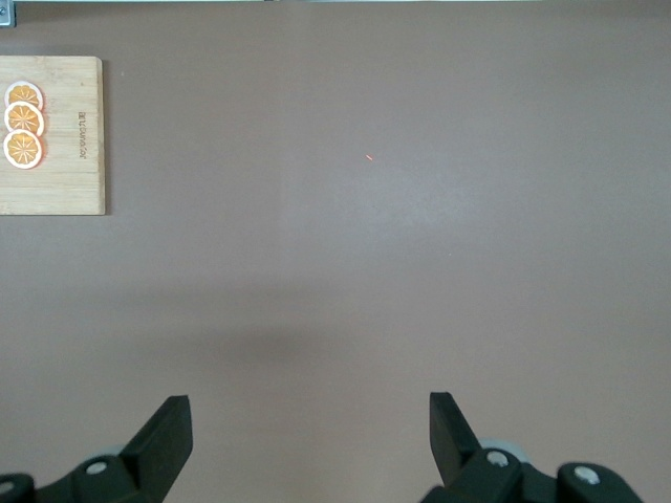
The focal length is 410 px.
Operator: Give me the depth of the surface at 100,103. Measure in metres.
Robot: 0.617
Operator: From the camera, how far is the surface at 492,158? Measure in metres.
Robot: 0.628
Operator: How far away does the surface at 412,304 sit from the point where this was shot? Measure in metres.
Robot: 0.639
Operator: Let me check the distance from the surface at 72,134 to the surface at 412,304. Measure in metres.
Robot: 0.584
